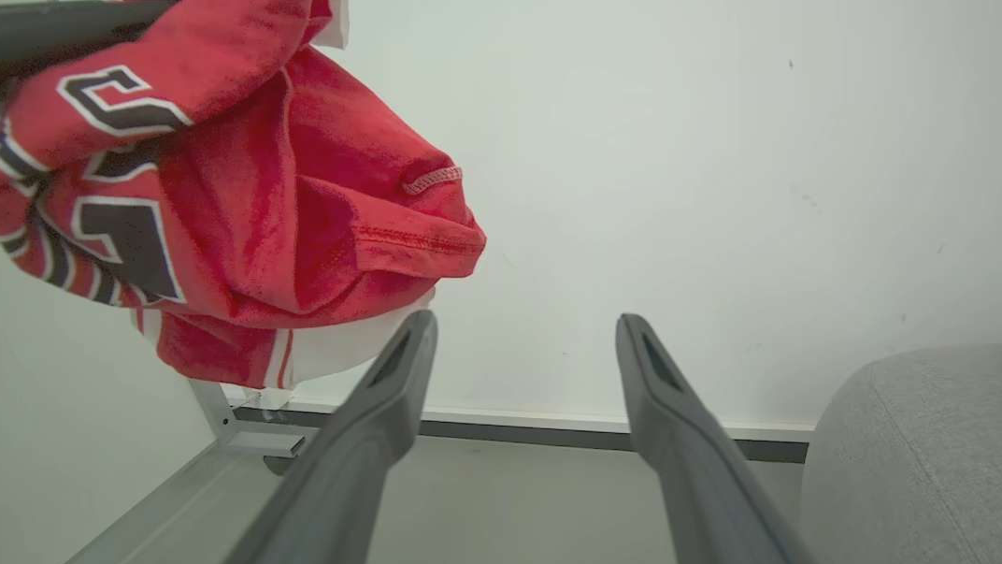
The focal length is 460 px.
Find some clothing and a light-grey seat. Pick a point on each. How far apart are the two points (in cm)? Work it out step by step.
Clothing: at (210, 189), depth ≈ 15.8 cm
Light-grey seat: at (966, 474), depth ≈ 28.0 cm
Difference across the image ≈ 42.1 cm
Depth difference = 28.0 - 15.8 = 12.2 cm
Total distance = sqrt(difference across the image^2 + depth difference^2) = sqrt(42.1^2 + 12.2^2) = 43.8 cm
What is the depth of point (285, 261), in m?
0.158
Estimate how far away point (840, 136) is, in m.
0.544
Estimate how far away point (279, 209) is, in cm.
16.0
